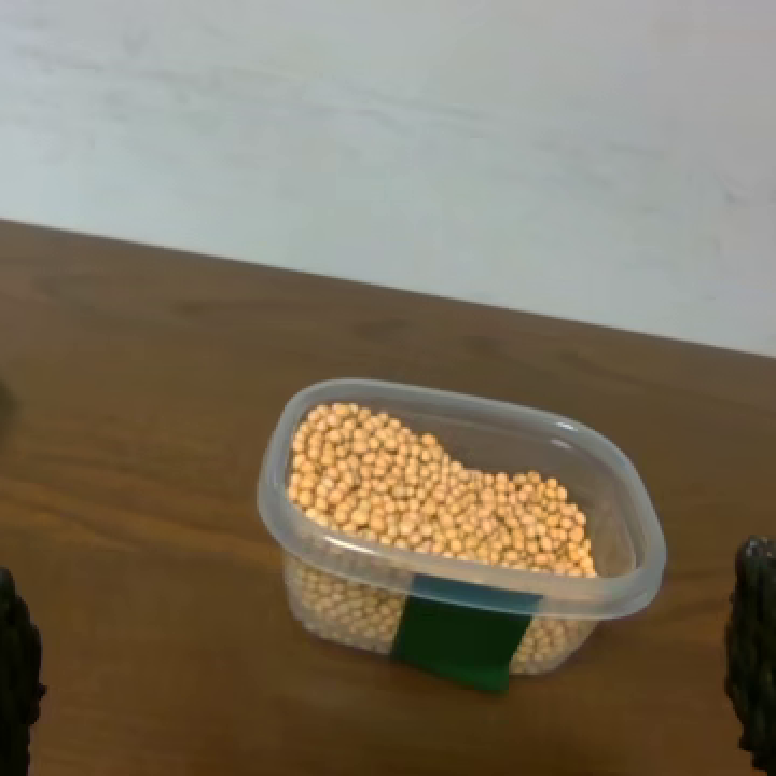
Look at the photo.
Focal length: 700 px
Prompt: fingertips to the green tape strip, forward component along the gripper's pointing direction only?
A) 5in
B) 4in
Response: A) 5in

Prompt: Does the green tape strip appear on the left or right relative to the tool tip?
A) right
B) left
Response: A) right

